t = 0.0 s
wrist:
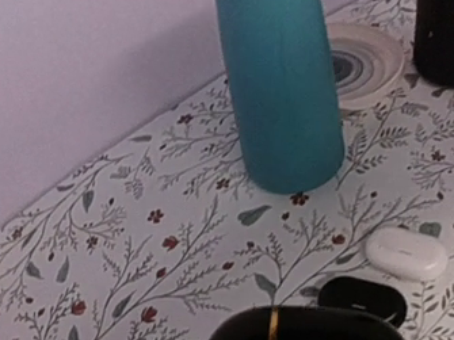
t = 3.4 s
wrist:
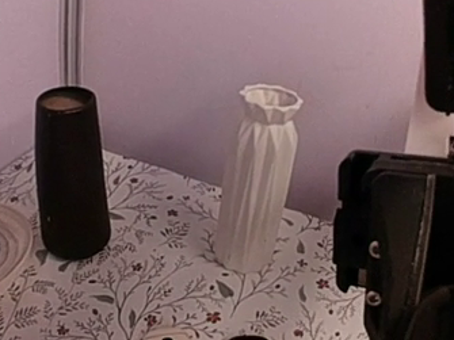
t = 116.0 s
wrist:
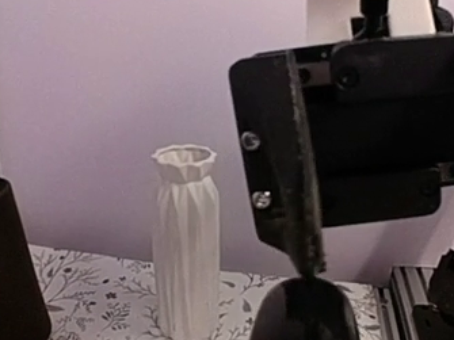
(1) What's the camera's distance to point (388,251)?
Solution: Looks like 715 mm.
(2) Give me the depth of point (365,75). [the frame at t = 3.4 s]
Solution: Its depth is about 650 mm.
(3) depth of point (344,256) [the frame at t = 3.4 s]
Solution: Close to 184 mm.
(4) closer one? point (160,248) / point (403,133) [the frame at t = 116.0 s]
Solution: Looks like point (403,133).
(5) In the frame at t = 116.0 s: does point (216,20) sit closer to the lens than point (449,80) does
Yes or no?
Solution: No
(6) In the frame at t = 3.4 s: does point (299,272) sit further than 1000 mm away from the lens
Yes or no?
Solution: No
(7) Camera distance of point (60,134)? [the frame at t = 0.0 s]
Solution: The depth is 508 mm.
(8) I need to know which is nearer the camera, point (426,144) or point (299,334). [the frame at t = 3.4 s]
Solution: Point (426,144) sits closer.
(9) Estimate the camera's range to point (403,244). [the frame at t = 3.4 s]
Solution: That's 131 mm.
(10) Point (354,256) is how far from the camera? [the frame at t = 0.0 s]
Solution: Maybe 365 mm.
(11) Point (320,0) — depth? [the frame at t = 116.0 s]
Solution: Somewhere near 221 mm.
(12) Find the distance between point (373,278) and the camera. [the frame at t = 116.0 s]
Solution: About 736 mm from the camera.
